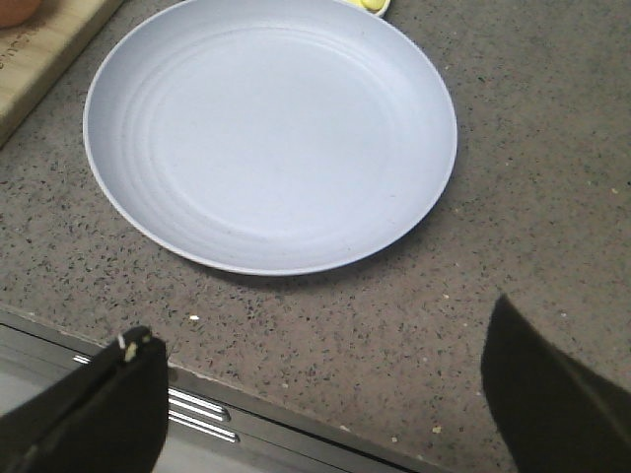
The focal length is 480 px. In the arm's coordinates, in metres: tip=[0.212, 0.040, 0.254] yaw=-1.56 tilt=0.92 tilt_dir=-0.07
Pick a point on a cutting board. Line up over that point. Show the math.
Cutting board: pixel (37, 48)
Spot straight below the gripper: (298, 445)
Offset right in the picture ≈ -0.179 m
Offset up in the picture ≈ 0.247 m
Picture right, in the arm's axes = (cos(yaw), sin(yaw)) = (cos(-1.56), sin(-1.56)) = (0.011, -1.000)
Picture up, in the arm's axes = (-sin(yaw), cos(yaw)) = (1.000, 0.011)
Move = offset right × picture right + offset up × picture up = -0.179 × (0.011, -1.000) + 0.247 × (1.000, 0.011) = (0.245, 0.182) m
Target = tip + move = (0.212, 0.040) + (0.245, 0.182) = (0.457, 0.222) m
Distance to move = √(0.245² + 0.182²) = 0.305 m
Lined up already (within 0.02 m)? 0.305 ≥ 0.02, so no
